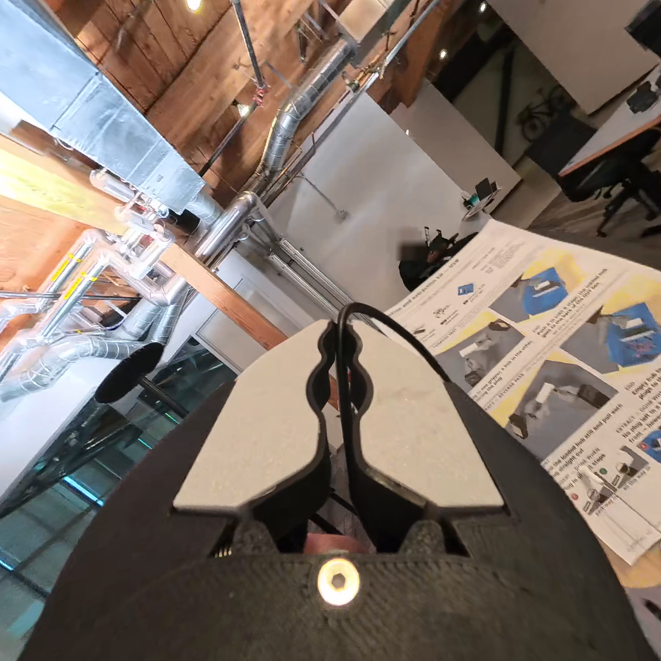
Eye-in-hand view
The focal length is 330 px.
[INFO] sensor-to-spot at pixel [257, 22] distance: 2.761 meters.
[INFO] the spot at pixel [542, 498] depth: 0.061 meters.
[INFO] farther target (the spot at pixel [543, 344], the spot at pixel [401, 160]): The spot at pixel [401, 160].
[INFO] the spot at pixel [436, 296] depth (from camera): 0.565 meters.
